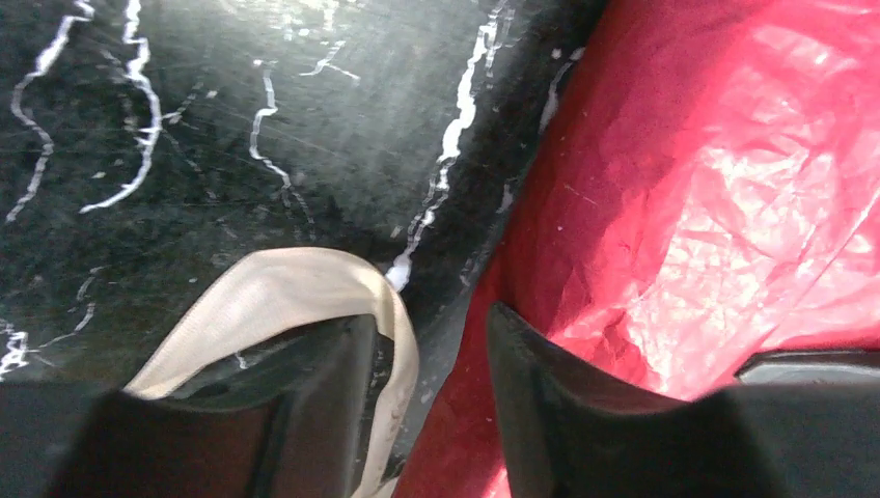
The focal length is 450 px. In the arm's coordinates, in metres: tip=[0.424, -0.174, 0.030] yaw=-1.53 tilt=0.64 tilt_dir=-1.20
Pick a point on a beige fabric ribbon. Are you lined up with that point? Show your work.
Beige fabric ribbon: at (292, 287)
Where the gripper would land, going straight down: (405, 286)
Offset right in the picture ≈ -0.038 m
Offset up in the picture ≈ 0.022 m
Picture right, in the arm's axes = (cos(yaw), sin(yaw)) = (cos(-1.53), sin(-1.53)) = (0.041, -0.999)
Picture up, in the arm's axes = (-sin(yaw), cos(yaw)) = (0.999, 0.041)
Move = offset right × picture right + offset up × picture up = -0.038 × (0.041, -0.999) + 0.022 × (0.999, 0.041) = (0.020, 0.039) m
Target = tip + move = (0.424, -0.174) + (0.020, 0.039) = (0.444, -0.135) m
Distance to move = √(0.020² + 0.039²) = 0.044 m
Lined up (within 0.02 m)? 0.044 ≥ 0.02, so no
